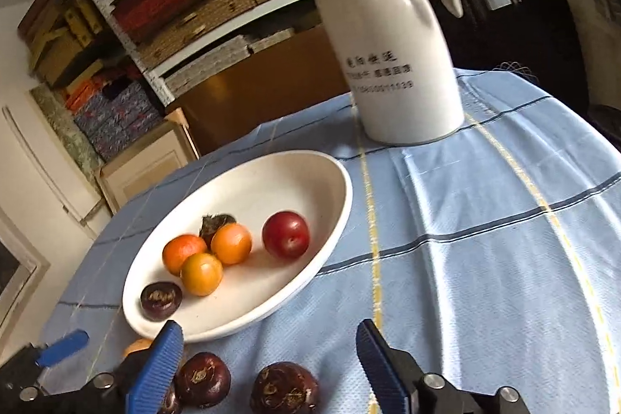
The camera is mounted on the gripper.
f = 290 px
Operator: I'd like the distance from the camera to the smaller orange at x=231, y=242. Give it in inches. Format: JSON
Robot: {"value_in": 9.9}
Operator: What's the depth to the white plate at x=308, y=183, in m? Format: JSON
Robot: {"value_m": 0.301}
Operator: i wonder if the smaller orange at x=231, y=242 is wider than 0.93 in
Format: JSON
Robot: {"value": true}
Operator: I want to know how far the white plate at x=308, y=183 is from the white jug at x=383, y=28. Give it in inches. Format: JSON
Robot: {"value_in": 7.5}
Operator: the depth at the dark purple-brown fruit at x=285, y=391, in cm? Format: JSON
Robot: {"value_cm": 14.5}
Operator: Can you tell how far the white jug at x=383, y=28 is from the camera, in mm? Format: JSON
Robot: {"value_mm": 205}
